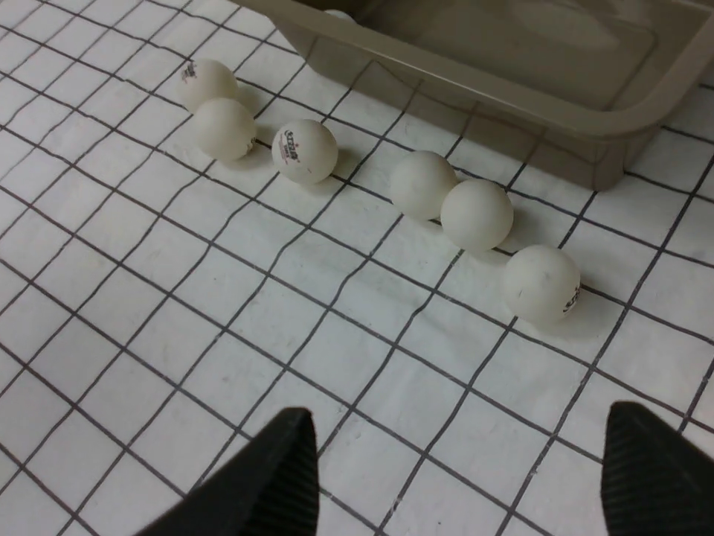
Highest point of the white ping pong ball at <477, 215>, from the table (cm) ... 2.3
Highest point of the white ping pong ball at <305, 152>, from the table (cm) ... 2.6
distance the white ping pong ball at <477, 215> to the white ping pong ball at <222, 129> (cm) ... 15.9
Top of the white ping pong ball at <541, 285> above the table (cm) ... 1.9
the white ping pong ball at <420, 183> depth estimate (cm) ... 30.8
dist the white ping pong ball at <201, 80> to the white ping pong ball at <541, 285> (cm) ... 23.6
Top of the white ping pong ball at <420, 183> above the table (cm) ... 2.1
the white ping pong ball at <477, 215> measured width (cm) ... 3.2
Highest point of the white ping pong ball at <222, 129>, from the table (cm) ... 2.2
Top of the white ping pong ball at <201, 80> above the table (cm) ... 2.0
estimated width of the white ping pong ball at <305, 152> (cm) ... 3.2
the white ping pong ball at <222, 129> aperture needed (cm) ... 3.5
